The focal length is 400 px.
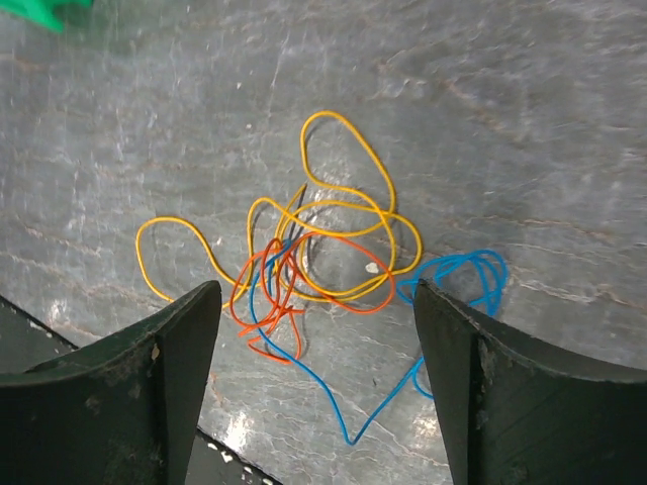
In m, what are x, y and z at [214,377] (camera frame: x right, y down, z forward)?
(-0.070, 0.087, 0.257)

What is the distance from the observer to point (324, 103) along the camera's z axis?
0.223m

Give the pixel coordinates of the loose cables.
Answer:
[303,238]

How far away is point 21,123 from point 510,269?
0.355 m

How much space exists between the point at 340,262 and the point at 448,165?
0.078m

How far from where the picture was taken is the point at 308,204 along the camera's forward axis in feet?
0.749

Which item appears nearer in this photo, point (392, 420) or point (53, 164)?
point (392, 420)

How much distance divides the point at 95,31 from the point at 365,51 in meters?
0.194

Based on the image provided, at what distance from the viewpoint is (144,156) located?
0.264m

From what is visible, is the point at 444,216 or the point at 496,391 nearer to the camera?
the point at 496,391

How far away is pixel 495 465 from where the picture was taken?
0.271 ft

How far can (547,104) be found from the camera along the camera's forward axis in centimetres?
18.8

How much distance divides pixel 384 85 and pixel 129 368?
0.187m

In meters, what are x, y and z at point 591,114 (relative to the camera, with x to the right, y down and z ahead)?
(0.126, -0.060, 0.182)

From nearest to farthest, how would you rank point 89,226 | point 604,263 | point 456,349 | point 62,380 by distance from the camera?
point 62,380 < point 456,349 < point 604,263 < point 89,226

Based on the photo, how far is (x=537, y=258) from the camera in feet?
0.633

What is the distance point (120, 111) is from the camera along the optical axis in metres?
0.268

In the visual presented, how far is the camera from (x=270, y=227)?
237 millimetres
